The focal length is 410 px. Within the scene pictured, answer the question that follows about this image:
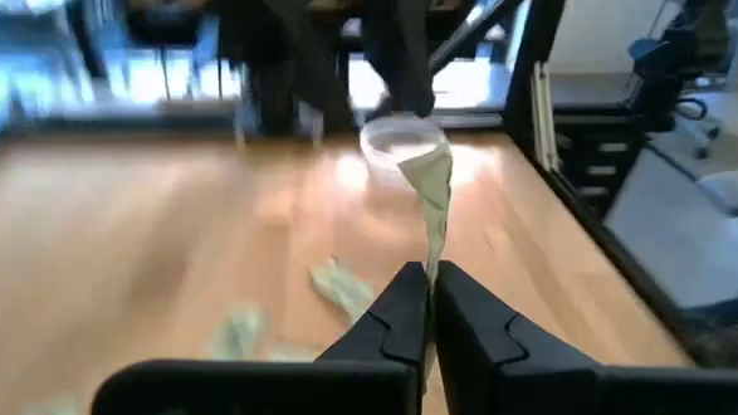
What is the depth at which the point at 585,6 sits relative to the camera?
9.336ft

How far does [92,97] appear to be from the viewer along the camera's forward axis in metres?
0.664

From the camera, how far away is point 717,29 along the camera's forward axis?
0.525 metres

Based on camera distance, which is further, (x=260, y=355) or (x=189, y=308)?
(x=189, y=308)

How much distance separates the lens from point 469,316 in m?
0.073

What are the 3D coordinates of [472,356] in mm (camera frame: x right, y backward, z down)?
(17, -68, 25)

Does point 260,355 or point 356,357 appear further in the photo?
point 260,355

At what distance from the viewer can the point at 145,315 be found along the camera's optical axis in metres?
0.345

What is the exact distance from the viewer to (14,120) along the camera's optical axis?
0.586 m

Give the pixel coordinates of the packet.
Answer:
(430,259)

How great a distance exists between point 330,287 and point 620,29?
3.460 meters

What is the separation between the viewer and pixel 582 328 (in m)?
0.345

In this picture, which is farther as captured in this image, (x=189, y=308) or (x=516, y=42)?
(x=516, y=42)

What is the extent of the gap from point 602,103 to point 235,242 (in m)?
0.636

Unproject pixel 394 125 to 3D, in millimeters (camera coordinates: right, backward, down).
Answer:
(34, -541, -109)

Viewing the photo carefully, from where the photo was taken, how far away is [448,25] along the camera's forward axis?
247 millimetres

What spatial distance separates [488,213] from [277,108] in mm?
322

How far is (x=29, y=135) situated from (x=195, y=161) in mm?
258
